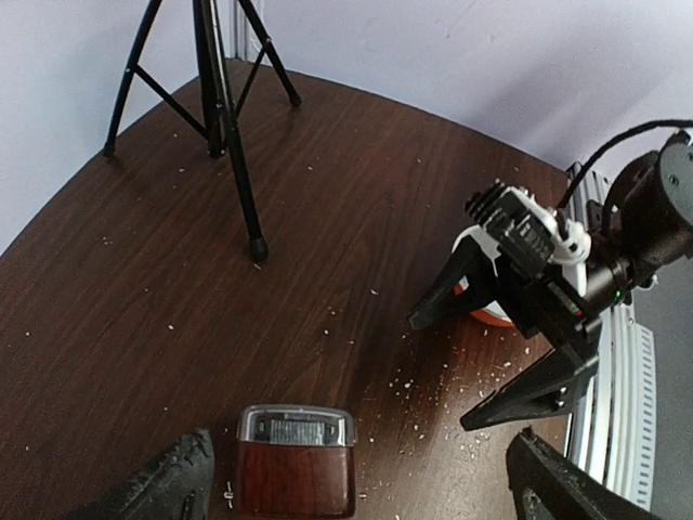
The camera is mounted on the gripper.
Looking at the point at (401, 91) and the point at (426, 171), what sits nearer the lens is the point at (426, 171).
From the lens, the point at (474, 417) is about 19.7 cm away.
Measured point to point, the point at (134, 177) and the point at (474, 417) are 47.6 cm apart.
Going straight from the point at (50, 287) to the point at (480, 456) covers 48.3 cm.
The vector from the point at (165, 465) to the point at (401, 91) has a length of 70.3 cm.
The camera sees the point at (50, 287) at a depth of 31.0 cm.
